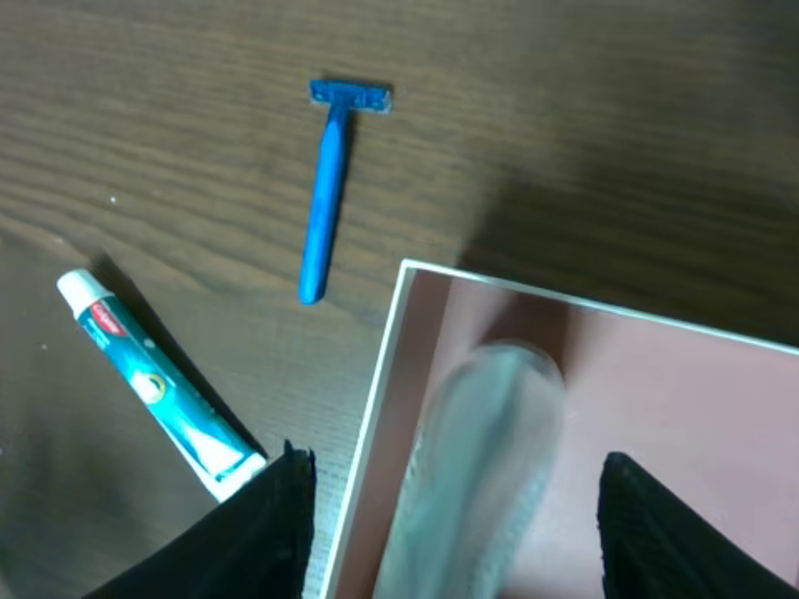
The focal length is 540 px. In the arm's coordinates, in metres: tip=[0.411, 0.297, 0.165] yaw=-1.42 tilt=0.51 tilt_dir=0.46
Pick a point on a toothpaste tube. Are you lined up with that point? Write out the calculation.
Toothpaste tube: at (222, 458)
Spot straight below the gripper: (516, 389)
Offset right in the picture ≈ -0.151 m
Offset up in the picture ≈ -0.039 m
Picture right, in the arm's axes = (cos(yaw), sin(yaw)) = (cos(-1.42), sin(-1.42)) = (0.150, -0.989)
Picture up, in the arm's axes = (-sin(yaw), cos(yaw)) = (0.989, 0.150)
Move = offset right · picture right + offset up · picture up = -0.151 · (0.150, -0.989) + (-0.039) · (0.989, 0.150) = (-0.061, 0.143) m
New position = tip + move = (0.411, 0.297) + (-0.061, 0.143) = (0.350, 0.440) m
Distance to move = √((-0.061)² + 0.143²) = 0.155 m
Lined up (within 0.02 m)? 0.155 ≥ 0.02, so no
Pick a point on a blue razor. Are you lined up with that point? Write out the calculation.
Blue razor: at (348, 97)
Spot straight below the gripper: (516, 389)
Offset right in the picture ≈ -0.081 m
Offset up in the picture ≈ 0.144 m
Picture right, in the arm's axes = (cos(yaw), sin(yaw)) = (cos(-1.42), sin(-1.42)) = (0.150, -0.989)
Picture up, in the arm's axes = (-sin(yaw), cos(yaw)) = (0.989, 0.150)
Move = offset right · picture right + offset up · picture up = -0.081 · (0.150, -0.989) + 0.144 · (0.989, 0.150) = (0.130, 0.102) m
New position = tip + move = (0.411, 0.297) + (0.130, 0.102) = (0.541, 0.399) m
Distance to move = √(0.130² + 0.102²) = 0.165 m
Lined up (within 0.02 m)? 0.165 ≥ 0.02, so no
